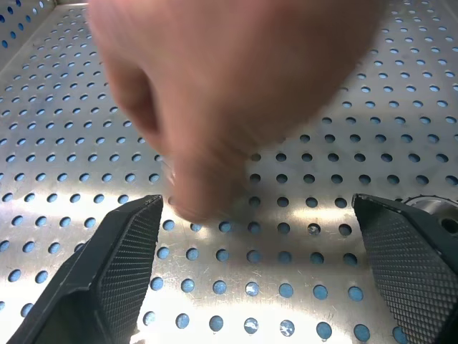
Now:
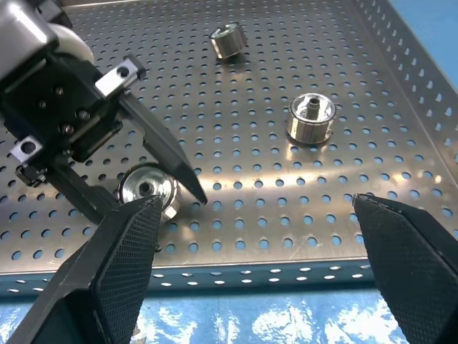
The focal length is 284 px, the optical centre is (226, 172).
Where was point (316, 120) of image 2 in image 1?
hidden
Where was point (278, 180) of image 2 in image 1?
[316, 327]
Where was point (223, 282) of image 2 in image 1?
out of view
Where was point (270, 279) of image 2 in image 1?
out of view
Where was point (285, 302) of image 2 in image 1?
out of view
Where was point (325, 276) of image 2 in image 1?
out of view
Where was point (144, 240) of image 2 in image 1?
on the gripper
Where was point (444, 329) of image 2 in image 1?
on the gripper
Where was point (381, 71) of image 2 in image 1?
out of view
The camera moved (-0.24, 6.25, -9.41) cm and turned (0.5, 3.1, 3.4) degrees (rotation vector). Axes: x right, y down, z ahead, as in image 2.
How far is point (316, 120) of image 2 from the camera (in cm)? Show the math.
Match in image 1: hidden, so can't triangulate
Depth by eye ~ 22.4 cm
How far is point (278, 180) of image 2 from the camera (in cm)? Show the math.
Match in image 1: (316, 327)
Lens distortion: small
Without the rotation = (316, 327) rotated by (-0.5, -3.1, -3.4) degrees = (309, 323)
Shift in y = 323 - 180 = 143 px
Pixels from centre = 323 - 172 = 151 px
Depth = (focal length * move down - pixels from centre * move ahead) / shift = (284 * 6.25 - 151 * (-9.41)) / 143 = (1775 - (-1420.91)) / 143 = 3195.91 / 143 = 22.3 cm
